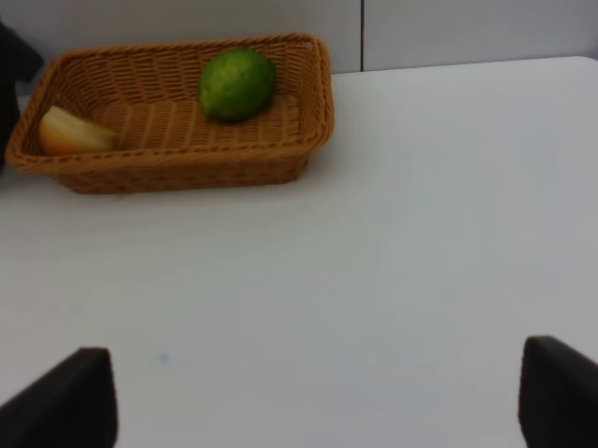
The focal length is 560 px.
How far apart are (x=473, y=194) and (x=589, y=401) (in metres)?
0.452

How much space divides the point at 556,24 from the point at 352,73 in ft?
0.786

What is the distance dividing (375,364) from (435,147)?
0.265m

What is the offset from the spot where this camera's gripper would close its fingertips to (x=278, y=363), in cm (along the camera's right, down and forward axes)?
(-1.8, 6.9, 29.2)

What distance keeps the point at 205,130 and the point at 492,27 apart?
13.93 inches

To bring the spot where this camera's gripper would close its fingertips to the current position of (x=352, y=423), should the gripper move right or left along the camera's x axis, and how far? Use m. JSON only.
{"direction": "right", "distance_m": 0.032}

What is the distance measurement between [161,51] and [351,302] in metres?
0.377

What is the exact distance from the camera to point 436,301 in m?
0.442

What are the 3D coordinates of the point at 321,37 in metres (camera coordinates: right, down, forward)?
(0.029, -0.224, 0.667)

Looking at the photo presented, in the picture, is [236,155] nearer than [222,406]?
No

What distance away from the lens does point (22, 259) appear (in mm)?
507

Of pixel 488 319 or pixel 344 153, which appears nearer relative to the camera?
pixel 488 319

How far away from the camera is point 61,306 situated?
466mm

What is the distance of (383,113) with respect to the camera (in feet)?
2.071

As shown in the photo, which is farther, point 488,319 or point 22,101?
point 22,101

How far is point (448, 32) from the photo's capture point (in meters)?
0.664

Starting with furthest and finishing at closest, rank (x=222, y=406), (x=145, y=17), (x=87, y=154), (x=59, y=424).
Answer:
1. (x=145, y=17)
2. (x=87, y=154)
3. (x=222, y=406)
4. (x=59, y=424)

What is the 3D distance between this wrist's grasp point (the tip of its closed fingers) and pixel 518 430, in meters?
0.314

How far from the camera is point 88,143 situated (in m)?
0.545

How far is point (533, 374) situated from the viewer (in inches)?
4.40

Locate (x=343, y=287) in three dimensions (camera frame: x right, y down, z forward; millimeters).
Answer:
(38, 48, 457)

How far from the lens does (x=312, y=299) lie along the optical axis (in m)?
0.450

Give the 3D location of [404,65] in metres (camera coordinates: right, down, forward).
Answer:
(0.132, -0.200, 0.697)

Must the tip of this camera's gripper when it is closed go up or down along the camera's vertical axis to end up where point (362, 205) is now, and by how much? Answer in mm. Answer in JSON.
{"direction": "up", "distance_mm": 51}

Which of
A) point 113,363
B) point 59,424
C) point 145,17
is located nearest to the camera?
point 59,424

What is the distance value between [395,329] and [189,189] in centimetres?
25.2

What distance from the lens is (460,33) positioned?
0.665 metres
